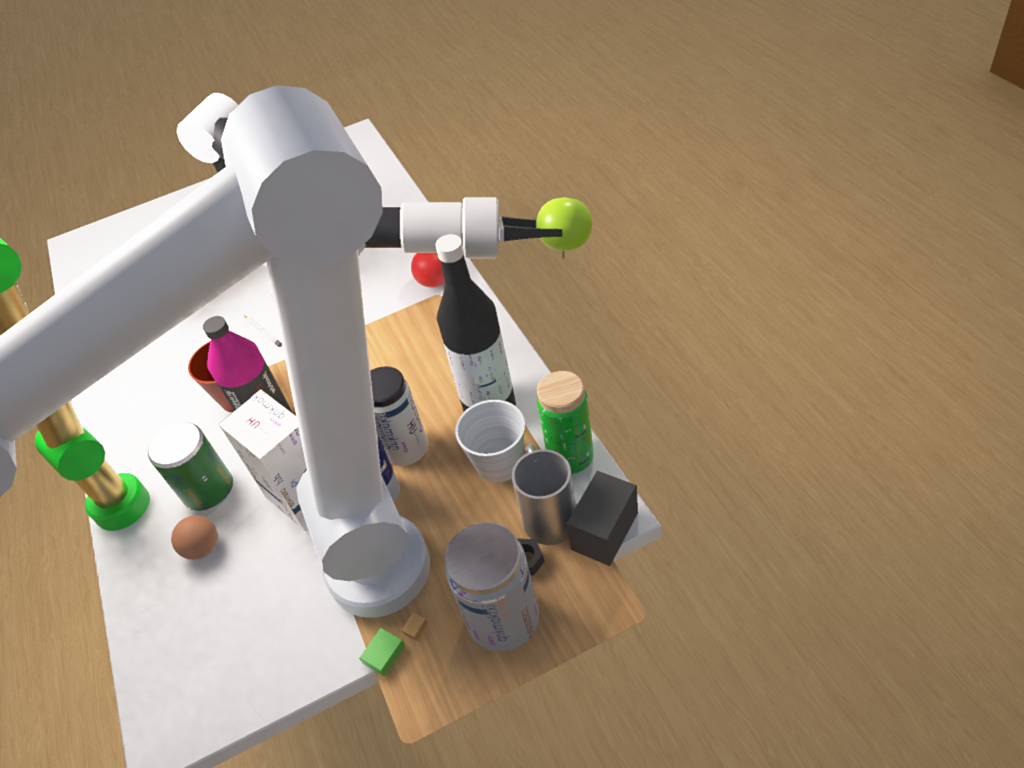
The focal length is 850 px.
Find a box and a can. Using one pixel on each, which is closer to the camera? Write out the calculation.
Box: pixel (603, 518), depth ≈ 99.3 cm
Can: pixel (190, 466), depth ≈ 109.2 cm
Depths: 99.3 < 109.2
Closer: box
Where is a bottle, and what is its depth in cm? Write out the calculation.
Pixel: (471, 332)
Edge pixels: (439, 329), (497, 316)
Apparent span = √((497 − 439)² + (329 − 316)²) = 59 px
Actual span ≈ 7.4 cm
Distance = focal length × actual span / apparent span = 850 × 7.4 / 59 = 106.6 cm
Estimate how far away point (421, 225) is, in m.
1.05
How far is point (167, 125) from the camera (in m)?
3.35
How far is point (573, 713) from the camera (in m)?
1.65
